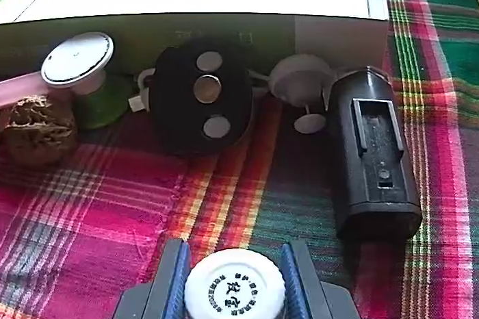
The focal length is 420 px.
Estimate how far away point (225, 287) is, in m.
0.106
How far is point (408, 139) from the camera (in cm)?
15.5
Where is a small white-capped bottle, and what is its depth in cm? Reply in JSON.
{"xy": [235, 300], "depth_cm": 10.4}
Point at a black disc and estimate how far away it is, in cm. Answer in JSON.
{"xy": [204, 98], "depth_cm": 15.2}
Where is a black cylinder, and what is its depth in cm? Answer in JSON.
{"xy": [371, 159], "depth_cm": 12.7}
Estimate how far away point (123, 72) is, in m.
0.192
